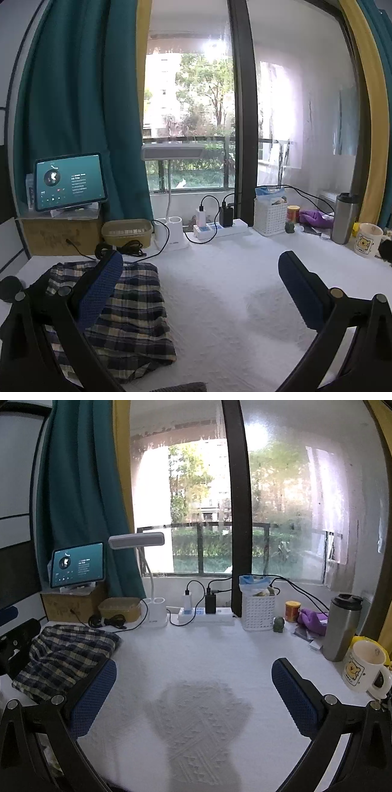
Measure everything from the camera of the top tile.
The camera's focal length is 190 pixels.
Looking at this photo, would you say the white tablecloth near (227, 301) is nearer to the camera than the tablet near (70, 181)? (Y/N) Y
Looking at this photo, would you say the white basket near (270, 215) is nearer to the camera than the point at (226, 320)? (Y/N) N
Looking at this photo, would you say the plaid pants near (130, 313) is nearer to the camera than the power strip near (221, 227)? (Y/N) Y
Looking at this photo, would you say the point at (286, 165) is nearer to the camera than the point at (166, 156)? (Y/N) N
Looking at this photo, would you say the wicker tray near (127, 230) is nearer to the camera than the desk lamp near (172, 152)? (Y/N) N
